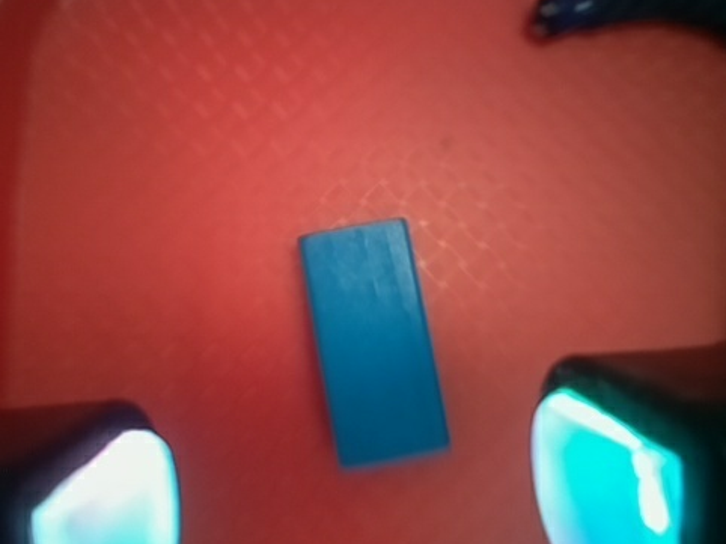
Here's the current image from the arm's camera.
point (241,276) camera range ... 14 centimeters
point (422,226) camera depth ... 15 centimeters
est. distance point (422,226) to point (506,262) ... 3 centimeters
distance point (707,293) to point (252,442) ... 14 centimeters
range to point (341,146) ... 15 centimeters
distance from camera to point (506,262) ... 15 centimeters
